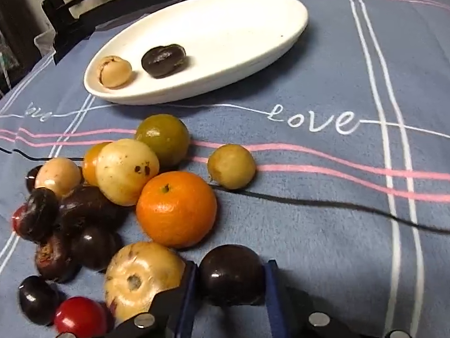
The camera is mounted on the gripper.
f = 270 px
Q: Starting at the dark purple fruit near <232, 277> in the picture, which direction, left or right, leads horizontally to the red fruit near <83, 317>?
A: left
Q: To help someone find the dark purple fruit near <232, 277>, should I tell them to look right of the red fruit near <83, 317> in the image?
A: yes
